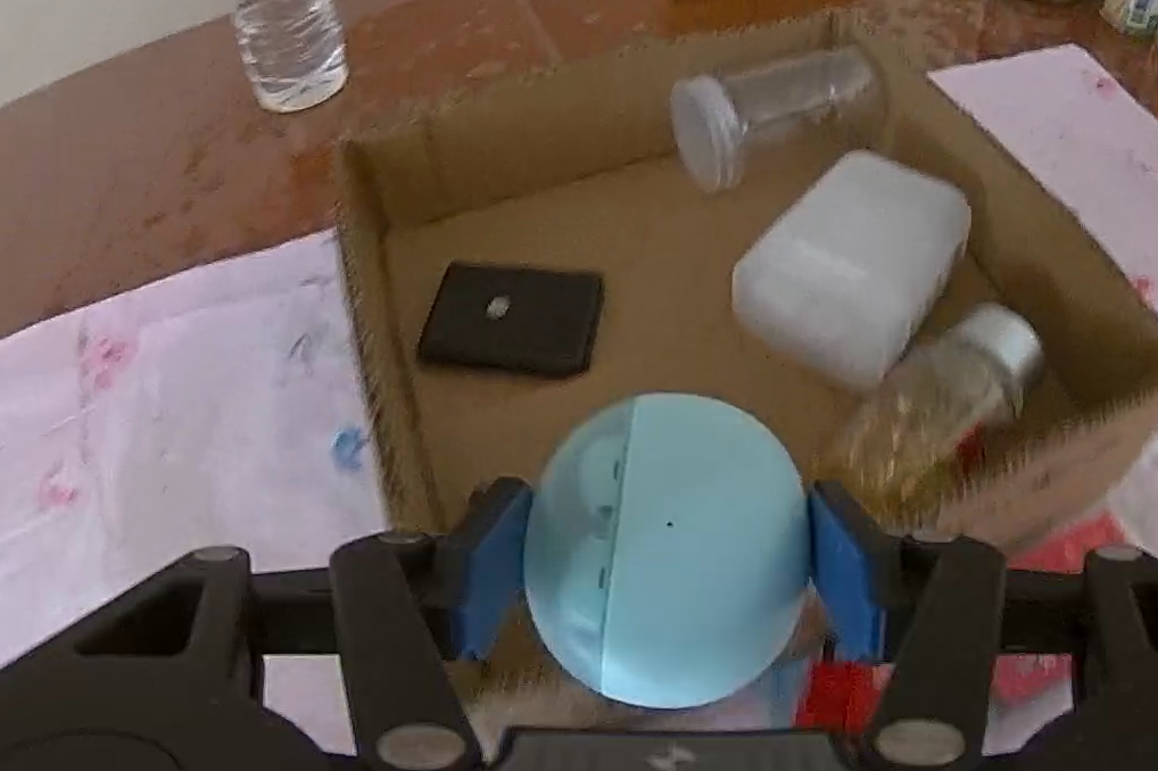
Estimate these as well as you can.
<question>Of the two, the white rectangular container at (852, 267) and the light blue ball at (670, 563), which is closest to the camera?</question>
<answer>The light blue ball is the nearer one.</answer>
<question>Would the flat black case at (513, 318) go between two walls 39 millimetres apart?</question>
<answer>nope</answer>
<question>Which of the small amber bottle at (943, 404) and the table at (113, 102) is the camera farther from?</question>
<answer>The table is further.</answer>
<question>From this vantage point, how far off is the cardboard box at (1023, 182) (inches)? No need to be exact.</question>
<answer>Depth: 12 inches.</answer>
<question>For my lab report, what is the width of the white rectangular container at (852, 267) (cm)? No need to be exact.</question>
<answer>Roughly 6 centimetres.</answer>
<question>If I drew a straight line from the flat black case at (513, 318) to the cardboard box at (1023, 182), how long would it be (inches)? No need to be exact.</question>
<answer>I get 8 inches.</answer>
